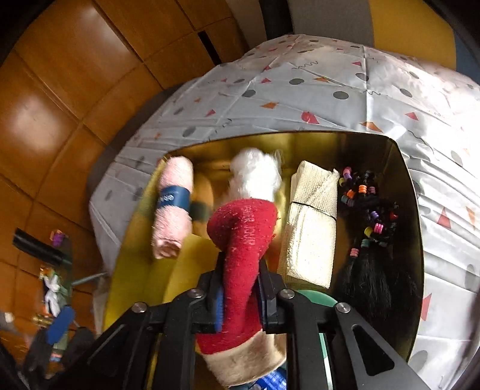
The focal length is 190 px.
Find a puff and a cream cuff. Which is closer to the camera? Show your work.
Puff: pixel (255, 174), depth ≈ 15.4 cm
Cream cuff: pixel (246, 359), depth ≈ 8.6 cm
Depths: 8.6 < 15.4
Answer: cream cuff
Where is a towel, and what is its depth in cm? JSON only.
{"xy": [174, 207], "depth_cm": 18.5}
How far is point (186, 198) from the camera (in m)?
0.202
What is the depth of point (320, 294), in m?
0.109
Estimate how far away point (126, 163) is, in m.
0.392
